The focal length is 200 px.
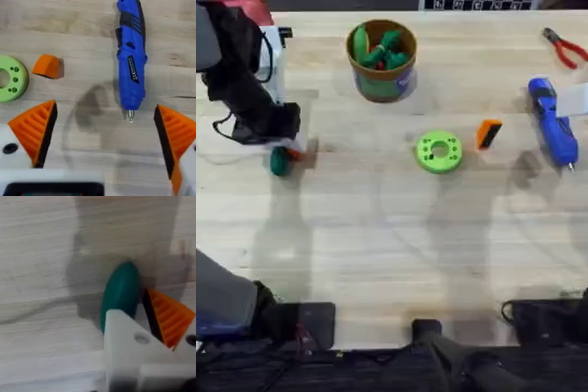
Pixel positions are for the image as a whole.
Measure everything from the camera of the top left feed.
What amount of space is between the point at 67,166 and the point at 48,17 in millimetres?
294

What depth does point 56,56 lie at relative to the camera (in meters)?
0.39

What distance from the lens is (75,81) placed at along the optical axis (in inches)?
15.32

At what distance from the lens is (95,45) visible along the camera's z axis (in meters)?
0.39

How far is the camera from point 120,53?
1.159 ft

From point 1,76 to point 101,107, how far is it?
0.20m

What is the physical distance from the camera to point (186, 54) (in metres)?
0.39

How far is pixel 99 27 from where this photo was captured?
0.39 m

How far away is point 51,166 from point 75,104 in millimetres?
129

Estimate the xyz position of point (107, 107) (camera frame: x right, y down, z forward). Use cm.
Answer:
(1.9, 2.0, 38.9)

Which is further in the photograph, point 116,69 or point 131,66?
point 116,69

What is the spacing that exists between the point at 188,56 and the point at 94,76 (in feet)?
0.61

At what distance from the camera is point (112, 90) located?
1.276 feet

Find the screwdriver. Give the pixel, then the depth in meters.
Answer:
[131,54], 0.347 meters

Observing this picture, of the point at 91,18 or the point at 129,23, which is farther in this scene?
the point at 91,18

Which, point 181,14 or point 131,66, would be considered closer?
point 131,66

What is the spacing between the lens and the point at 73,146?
0.39 meters

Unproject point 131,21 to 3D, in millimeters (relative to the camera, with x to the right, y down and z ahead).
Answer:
(60, -136, 351)
